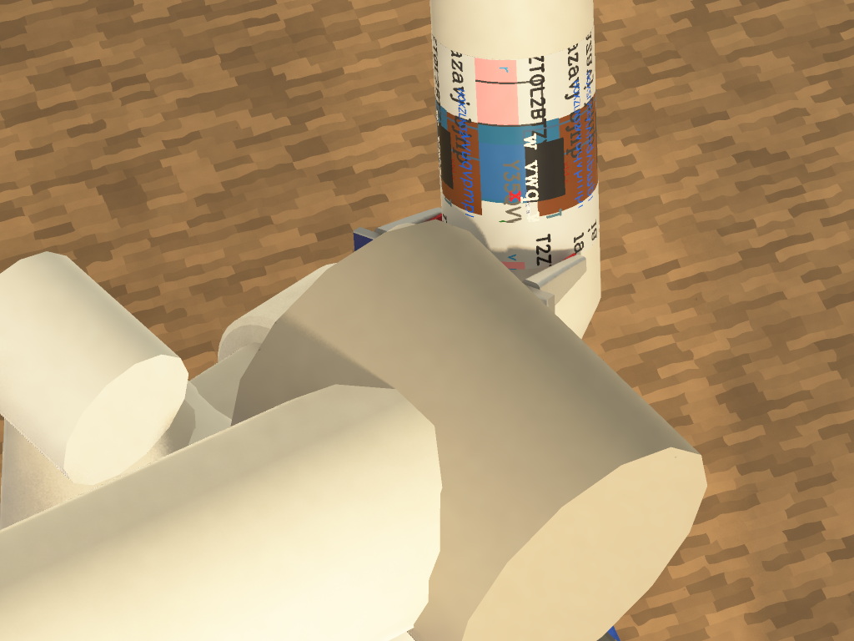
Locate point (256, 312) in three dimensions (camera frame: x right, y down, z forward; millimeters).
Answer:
(-76, -4, 1324)

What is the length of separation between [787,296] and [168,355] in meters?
1.94

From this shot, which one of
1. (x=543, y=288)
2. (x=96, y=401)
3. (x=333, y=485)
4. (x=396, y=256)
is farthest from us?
(x=543, y=288)

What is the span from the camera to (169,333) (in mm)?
3028

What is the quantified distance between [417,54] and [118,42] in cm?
32.8

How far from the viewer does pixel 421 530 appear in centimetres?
90.9

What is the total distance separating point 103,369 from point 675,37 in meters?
2.17

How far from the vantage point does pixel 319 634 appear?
892 millimetres

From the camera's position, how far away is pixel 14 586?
0.84 meters

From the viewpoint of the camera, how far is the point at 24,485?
1.24m

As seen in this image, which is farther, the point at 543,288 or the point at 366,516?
the point at 543,288

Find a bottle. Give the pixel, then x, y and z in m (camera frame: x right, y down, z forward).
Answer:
(521, 135), at (0.044, -0.086, 1.379)

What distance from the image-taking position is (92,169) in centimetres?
315.3

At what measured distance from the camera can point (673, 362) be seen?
3.02 meters

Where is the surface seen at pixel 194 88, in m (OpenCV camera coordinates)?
(-0.252, -0.252, 3.223)

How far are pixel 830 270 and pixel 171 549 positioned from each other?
228.4 cm

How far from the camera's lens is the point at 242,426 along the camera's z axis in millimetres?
916

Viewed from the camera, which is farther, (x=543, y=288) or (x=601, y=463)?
(x=543, y=288)
